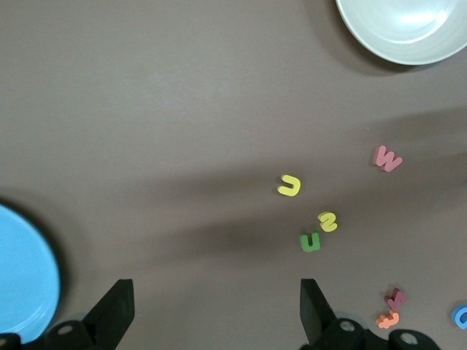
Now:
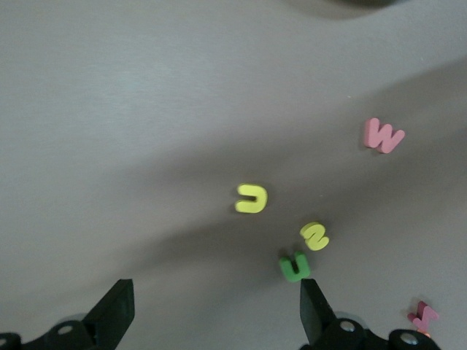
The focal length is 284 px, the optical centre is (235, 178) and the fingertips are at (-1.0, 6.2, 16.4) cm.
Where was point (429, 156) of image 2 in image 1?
[417, 179]
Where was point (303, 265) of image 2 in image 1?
[316, 241]
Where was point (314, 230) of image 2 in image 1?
[328, 217]
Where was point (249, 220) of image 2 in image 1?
[285, 201]
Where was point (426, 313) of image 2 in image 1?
[398, 296]
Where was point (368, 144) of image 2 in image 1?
[376, 163]
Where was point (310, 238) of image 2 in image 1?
[324, 222]
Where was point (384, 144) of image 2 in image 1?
[386, 165]
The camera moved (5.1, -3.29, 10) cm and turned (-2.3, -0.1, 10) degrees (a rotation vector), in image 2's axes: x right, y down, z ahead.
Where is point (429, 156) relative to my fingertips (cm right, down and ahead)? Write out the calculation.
Match in image 1: (417, 179)
Lens distortion: small
With the camera's turn undone = (417, 179) rotated by (2.3, 0.1, -10) degrees = (415, 136)
Parallax in y = 136 - 156 = -20 px
Pixels from centre = 136 - 178 = -42 px
Depth = (focal length * move down - pixels from centre * move ahead) / parallax = (284 * (-3.29) - (-42) * 10) / (-20) = (-934.36 - (-420)) / (-20) = -514.36 / (-20) = 25.7 cm
Right of the camera: about 17.8 cm
Down from the camera: about -2.0 cm
Offset = (right, down, depth) - fingertips = (17.8, -2.0, 25.7) - (-1.0, 6.2, 16.4) = (18.8, -8.2, 9.3) cm
Between the fingers? no
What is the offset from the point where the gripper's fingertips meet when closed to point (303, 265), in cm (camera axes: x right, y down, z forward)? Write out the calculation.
Match in image 1: (316, 241)
Lens distortion: small
With the camera's turn undone = (316, 241) rotated by (2.3, 0.1, -10) degrees = (325, 214)
Parallax in y = 214 - 265 = -51 px
Pixels from centre = 214 - 178 = 36 px
Depth = (focal length * move down - pixels from centre * move ahead) / parallax = (284 * (-3.29) - 36 * 10) / (-51) = (-934.36 - 360) / (-51) = -1294.36 / (-51) = 25.4 cm
Right of the camera = (x - centre x) * depth / focal length = (303 - 235) * 25.4 / 284 = 6.1 cm
Down from the camera = (y - centre y) * depth / focal length = (265 - 178) * 25.4 / 284 = 7.8 cm
Offset = (right, down, depth) - fingertips = (6.1, 7.8, 25.4) - (-1.0, 6.2, 16.4) = (7.1, 1.6, 9.0) cm
Between the fingers? no
